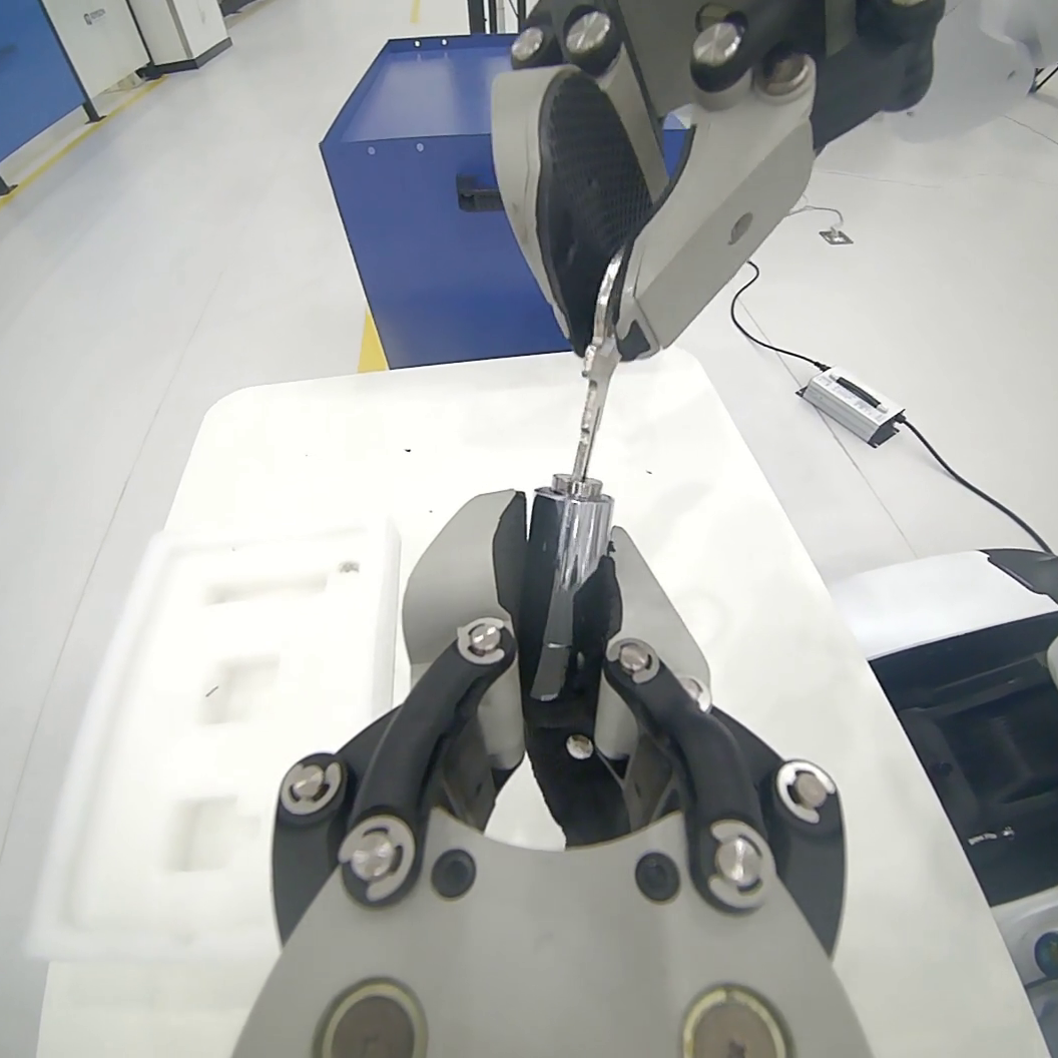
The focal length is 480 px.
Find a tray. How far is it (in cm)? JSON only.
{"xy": [143, 700], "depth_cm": 32.3}
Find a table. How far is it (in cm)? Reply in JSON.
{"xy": [747, 563], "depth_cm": 43.4}
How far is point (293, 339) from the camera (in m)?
1.635
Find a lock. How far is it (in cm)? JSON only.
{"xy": [572, 547], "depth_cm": 11.0}
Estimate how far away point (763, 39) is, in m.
0.074
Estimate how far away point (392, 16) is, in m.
4.347
